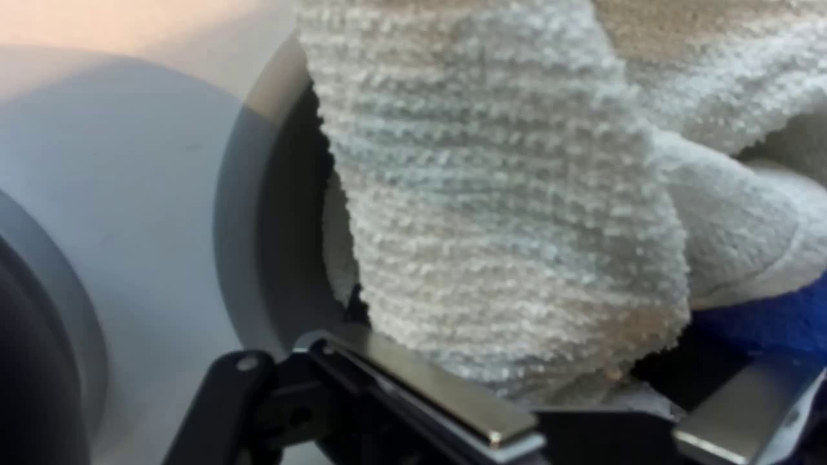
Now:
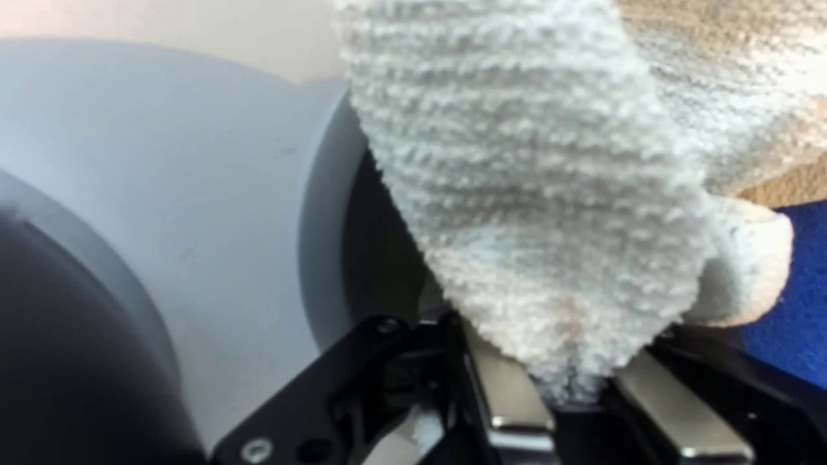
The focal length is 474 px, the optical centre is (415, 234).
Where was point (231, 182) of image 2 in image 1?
[145, 169]
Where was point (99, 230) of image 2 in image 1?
[29, 208]
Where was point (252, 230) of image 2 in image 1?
[168, 217]
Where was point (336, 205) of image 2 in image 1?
[247, 197]
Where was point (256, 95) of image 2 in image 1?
[162, 87]
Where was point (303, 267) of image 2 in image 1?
[220, 257]
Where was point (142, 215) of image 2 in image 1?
[66, 196]
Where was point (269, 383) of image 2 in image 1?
[195, 371]
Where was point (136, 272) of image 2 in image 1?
[65, 251]
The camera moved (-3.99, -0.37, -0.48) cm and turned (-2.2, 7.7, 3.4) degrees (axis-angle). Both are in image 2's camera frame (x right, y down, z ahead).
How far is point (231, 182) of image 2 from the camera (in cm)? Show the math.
Same point in image 1: (145, 169)
Lens distortion: small
Without the rotation = (145, 169) rotated by (2.2, -7.7, -3.4) degrees = (47, 163)
Parallax in x = 47 − 231 = -184 px
Pixels from centre = 47 − 415 = -368 px
Depth = (focal length × move right − pixels from centre × move ahead) ÷ parallax = (474 × (-3.99) − (-368) × (-0.48)) ÷ (-184) = (-1891.26 − 176.64) ÷ (-184) = -2067.9 ÷ (-184) = 11.2 cm
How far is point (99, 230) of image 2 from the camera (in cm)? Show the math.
Same point in image 1: (29, 208)
Lens distortion: small
Without the rotation = (29, 208) rotated by (2.2, -7.7, -3.4) degrees = (-93, 213)
Parallax in x = -93 − 99 = -192 px
Pixels from centre = -93 − 415 = -508 px
Depth = (focal length × move right − pixels from centre × move ahead) ÷ parallax = (474 × (-3.99) − (-508) × (-0.48)) ÷ (-192) = (-1891.26 − 243.84) ÷ (-192) = -2135.1 ÷ (-192) = 11.1 cm
